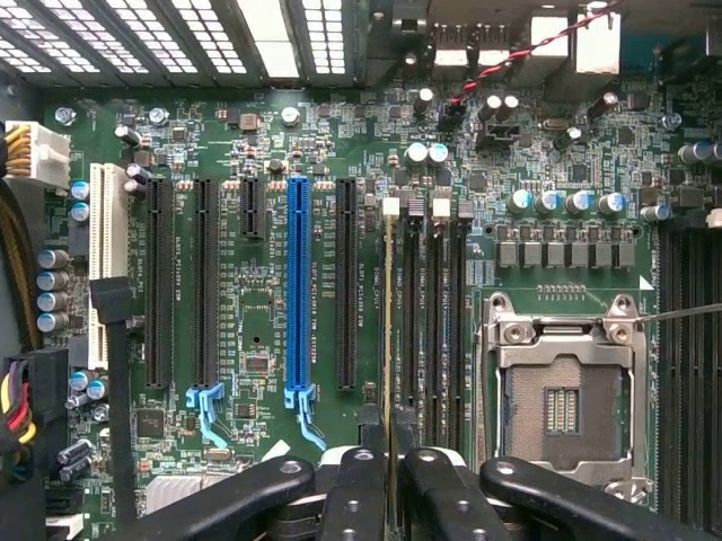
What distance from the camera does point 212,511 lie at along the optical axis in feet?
0.276

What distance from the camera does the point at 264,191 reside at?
0.194 metres

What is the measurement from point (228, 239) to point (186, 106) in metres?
0.063

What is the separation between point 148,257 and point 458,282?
5.36 inches

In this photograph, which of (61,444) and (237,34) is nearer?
(237,34)

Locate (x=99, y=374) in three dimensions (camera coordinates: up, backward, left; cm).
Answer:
(-4.4, -19.5, 11.5)

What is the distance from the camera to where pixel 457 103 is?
7.05 inches

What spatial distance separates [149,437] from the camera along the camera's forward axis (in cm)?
19.8

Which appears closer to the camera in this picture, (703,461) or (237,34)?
(237,34)

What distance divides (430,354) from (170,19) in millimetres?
160

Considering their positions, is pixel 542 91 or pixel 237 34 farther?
pixel 542 91

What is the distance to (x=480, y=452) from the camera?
0.195 meters

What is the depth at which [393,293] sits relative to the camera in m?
0.195

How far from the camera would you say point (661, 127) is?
0.654ft

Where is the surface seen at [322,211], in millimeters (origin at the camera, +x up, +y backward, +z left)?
(29, -198, 17)

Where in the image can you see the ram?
(388, 316)

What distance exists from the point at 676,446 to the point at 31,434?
261 millimetres

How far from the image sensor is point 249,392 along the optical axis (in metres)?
0.198
